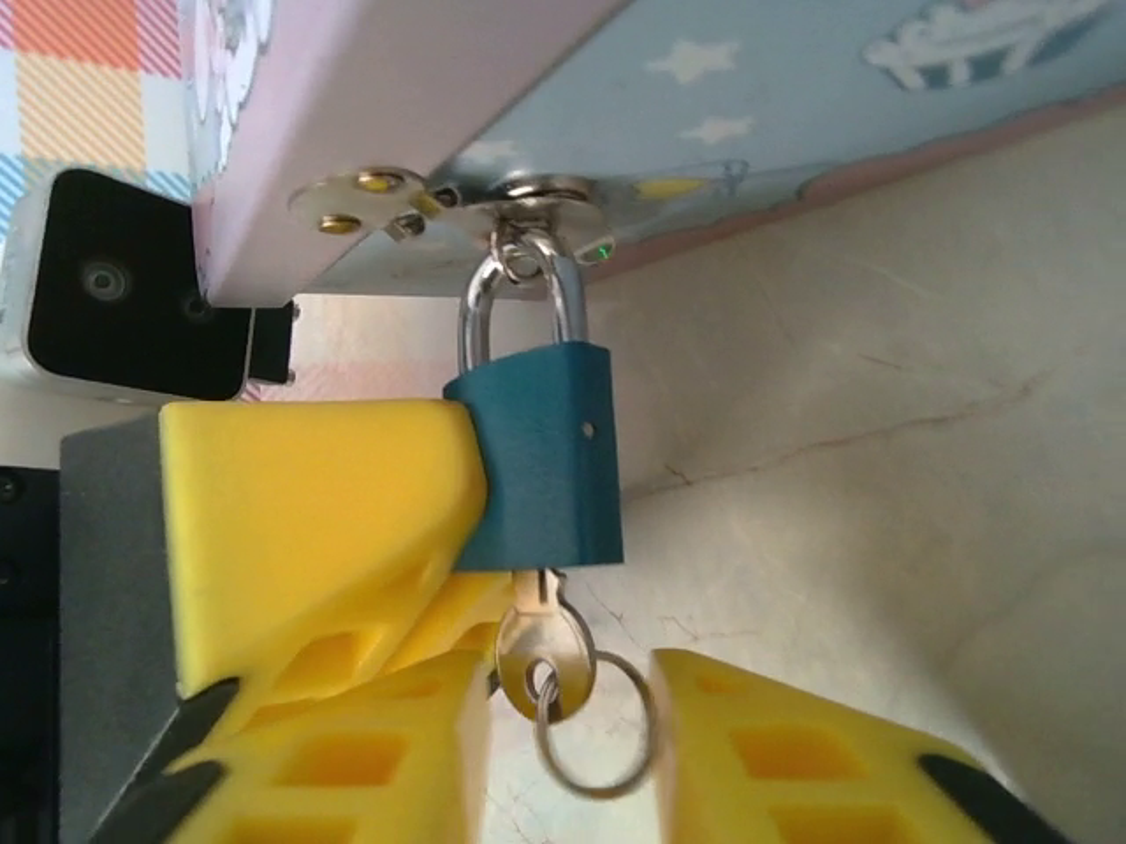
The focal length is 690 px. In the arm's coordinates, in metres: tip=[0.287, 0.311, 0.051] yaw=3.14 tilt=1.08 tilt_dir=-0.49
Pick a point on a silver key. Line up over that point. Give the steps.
Silver key: pixel (542, 649)
Where the gripper would land: (772, 631)
Error right in the picture ~ 0.006 m, ignoring height (the point only appears left of the landing spot because of the viewpoint)
Error up in the picture ~ 0.008 m, ignoring height (the point only appears below the landing spot because of the viewpoint)
Picture right, in the arm's axes = (cos(yaw), sin(yaw)) = (cos(3.14), sin(3.14)) = (-1.000, 0.002)
Picture up, in the arm's axes = (-sin(yaw), cos(yaw)) = (-0.002, -1.000)
Move = error right * picture right + error up * picture up = 0.006 * (-1.000, 0.002) + 0.008 * (-0.002, -1.000) = (-0.006, -0.008) m
Goal = tip + move = (0.287, 0.311) + (-0.006, -0.008) = (0.281, 0.303) m
Length of the move = sqrt((-0.006)**2 + (-0.008)**2) = 0.010 m
Already lined up (within 0.02 m)? 0.010 < 0.02, so yes
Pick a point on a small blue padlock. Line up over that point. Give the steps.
Small blue padlock: pixel (537, 458)
Where the gripper would land: (772, 631)
Error right in the picture ~ 0.011 m, ignoring height (the point only appears left of the landing spot because of the viewpoint)
Error up in the picture ~ 0.032 m
Picture right, in the arm's axes = (cos(yaw), sin(yaw)) = (cos(3.14), sin(3.14)) = (-1.000, 0.002)
Picture up, in the arm's axes = (-sin(yaw), cos(yaw)) = (-0.002, -1.000)
Move = error right * picture right + error up * picture up = 0.011 * (-1.000, 0.002) + 0.032 * (-0.002, -1.000) = (-0.011, -0.032) m
Goal = tip + move = (0.287, 0.311) + (-0.011, -0.032) = (0.276, 0.279) m
Length of the move = sqrt((-0.011)**2 + (-0.032)**2) = 0.034 m
Already lined up (within 0.02 m)? 0.034 >= 0.02, so no
